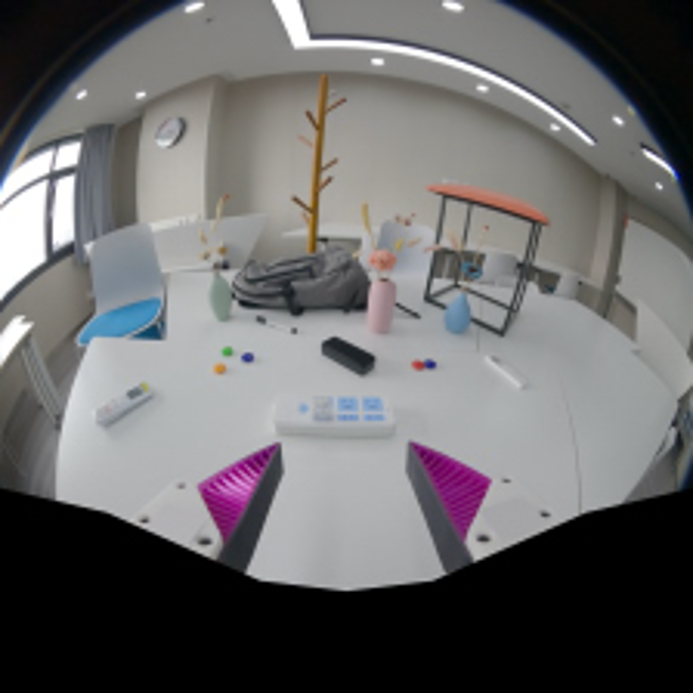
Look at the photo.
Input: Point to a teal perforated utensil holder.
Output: No teal perforated utensil holder in view, so I can't say.
Input: Point to any table.
Output: (x=558, y=419)
